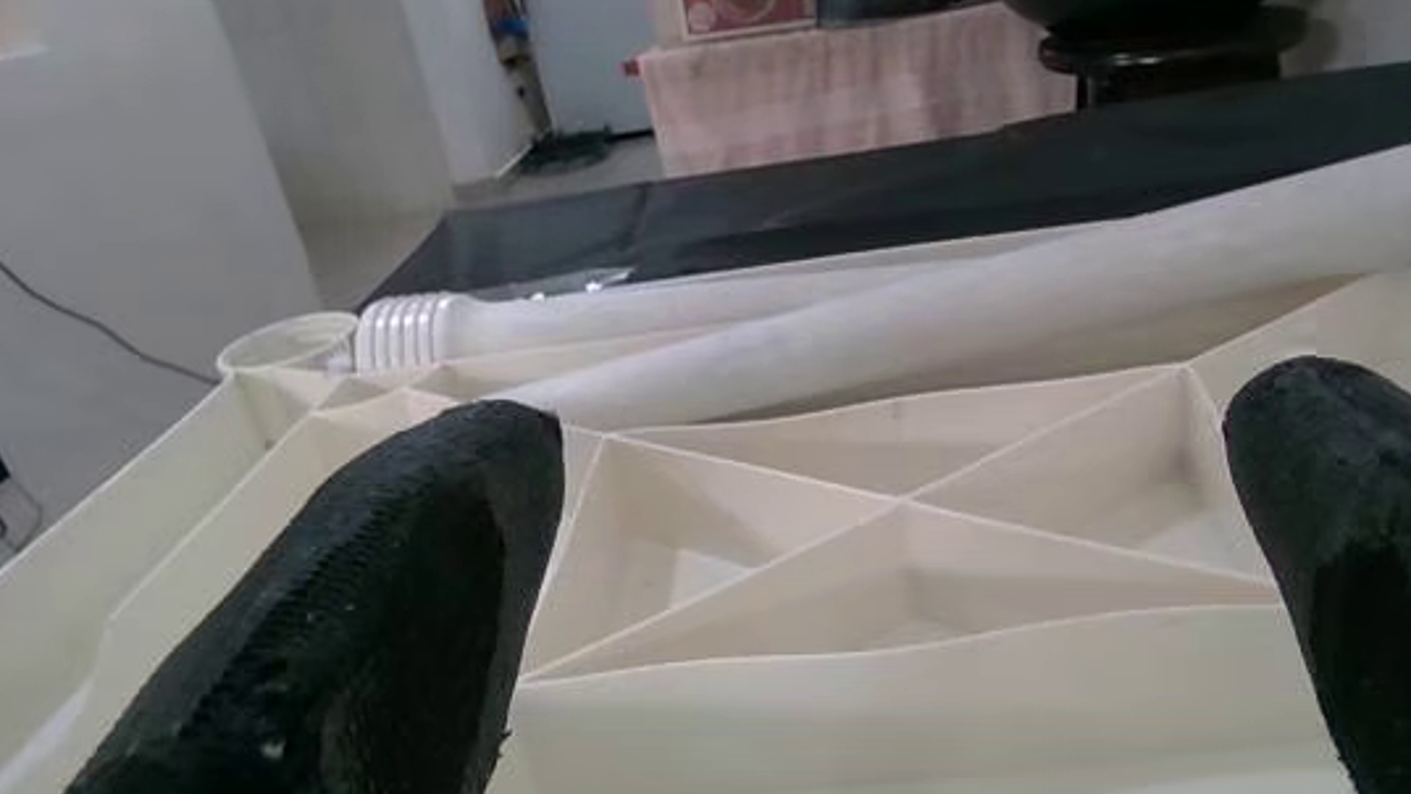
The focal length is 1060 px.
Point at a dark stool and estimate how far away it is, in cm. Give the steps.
Location: (1123, 67)
Endpoints: (1063, 73), (1300, 42)
Apparent size = sqrt((1300 - 1063)^2 + (73 - 42)^2) = 239 px
Actual size: about 19.2 cm
Depth = focal length * actual size / apparent size = 1060 * 19.2 / 239 = 85.2 cm
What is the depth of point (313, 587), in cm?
6.6
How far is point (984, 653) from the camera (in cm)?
17.5
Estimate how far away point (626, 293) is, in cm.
31.6
